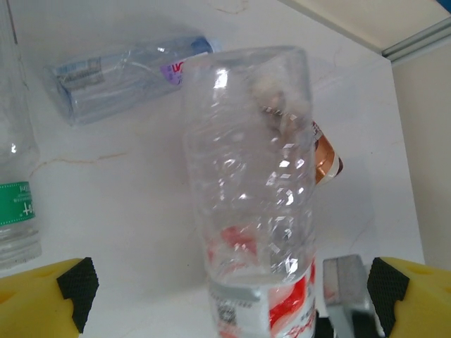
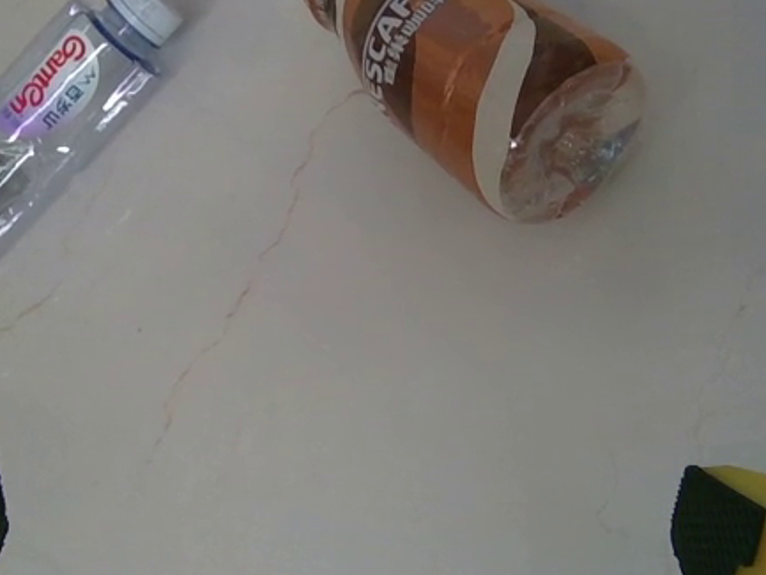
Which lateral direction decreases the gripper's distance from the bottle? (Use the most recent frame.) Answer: right
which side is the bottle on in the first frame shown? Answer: left
